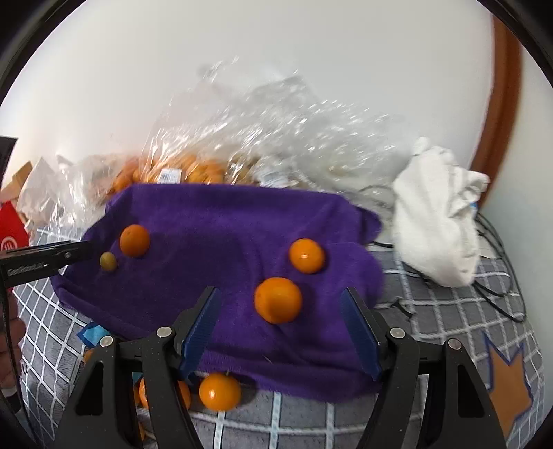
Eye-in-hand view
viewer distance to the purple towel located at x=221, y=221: 26.7cm
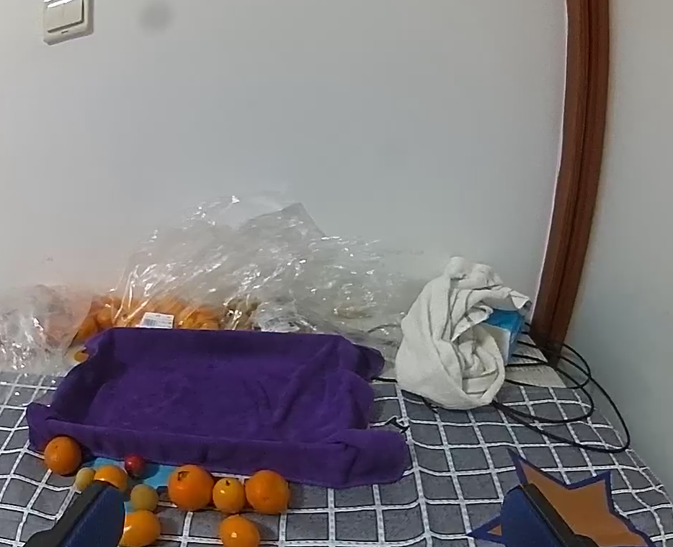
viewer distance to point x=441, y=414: 48.6cm
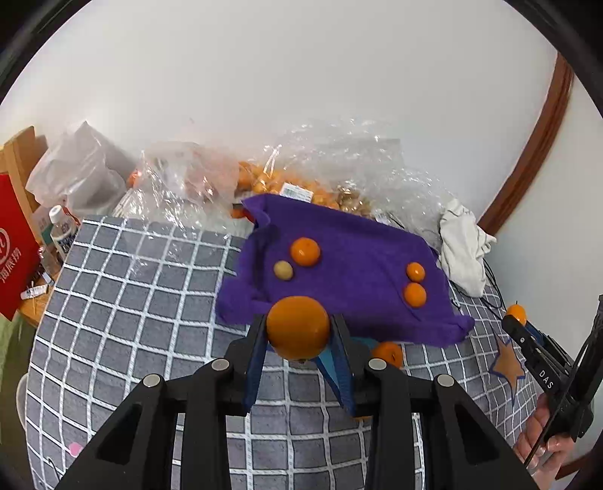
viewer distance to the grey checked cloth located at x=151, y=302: 23.3cm
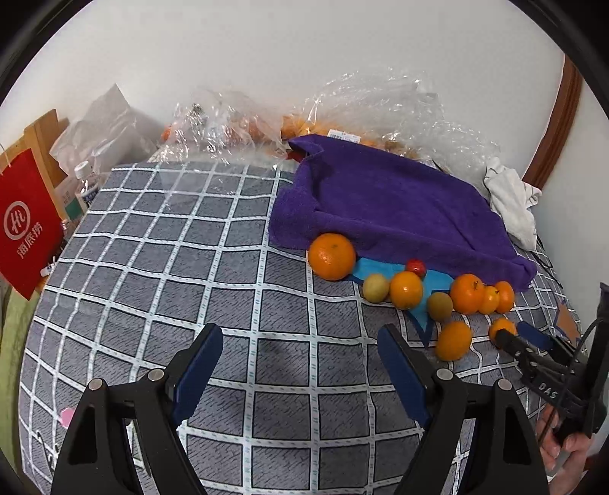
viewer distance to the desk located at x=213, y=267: 19.5cm
